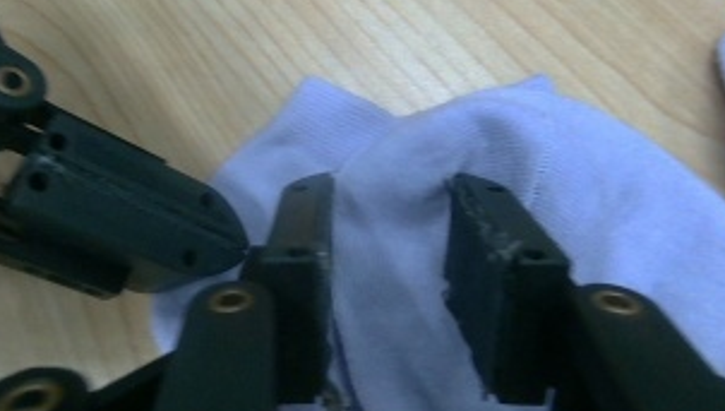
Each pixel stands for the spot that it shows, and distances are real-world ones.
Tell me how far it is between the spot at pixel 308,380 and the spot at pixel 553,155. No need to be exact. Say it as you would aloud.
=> six centimetres
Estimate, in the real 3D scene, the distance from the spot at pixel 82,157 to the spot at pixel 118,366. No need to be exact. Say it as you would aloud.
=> five centimetres
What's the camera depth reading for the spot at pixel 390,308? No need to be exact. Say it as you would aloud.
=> nine centimetres
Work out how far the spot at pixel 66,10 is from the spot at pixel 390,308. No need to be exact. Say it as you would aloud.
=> thirteen centimetres
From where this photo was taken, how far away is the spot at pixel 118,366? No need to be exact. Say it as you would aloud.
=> eleven centimetres
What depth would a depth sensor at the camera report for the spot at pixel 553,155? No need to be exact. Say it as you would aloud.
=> nine centimetres
